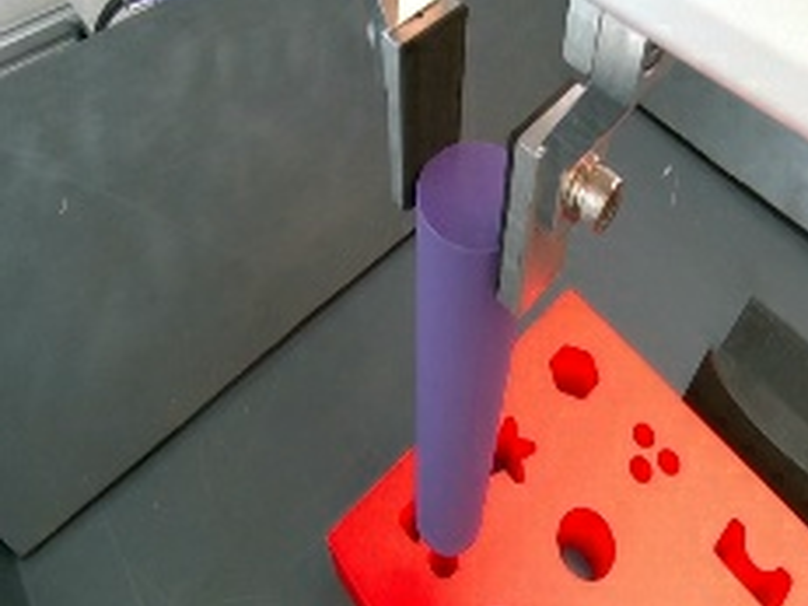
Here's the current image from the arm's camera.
Query: What would a ruler say the long purple peg is, lengthwise in meters? Leave out the unit.
Result: 0.159
Query: Which is the more distant of the long purple peg and the red block?
Result: red block
Query: Set the gripper width for the long purple peg: how wide is it in meters? Leave out the unit.
Result: 0.031
